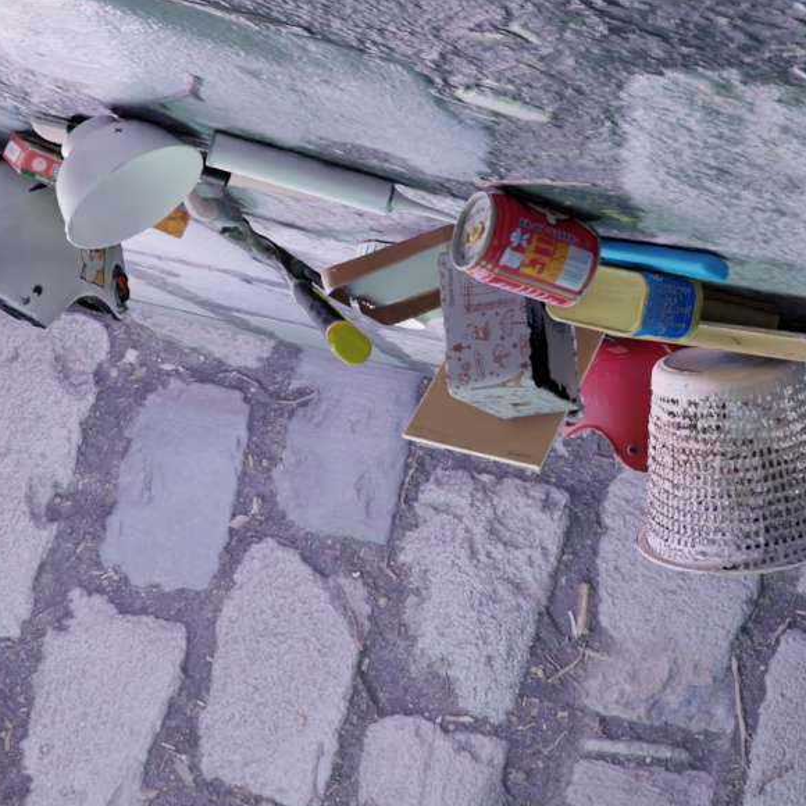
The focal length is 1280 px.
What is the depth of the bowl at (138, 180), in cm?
97.4
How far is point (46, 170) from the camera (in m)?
1.146
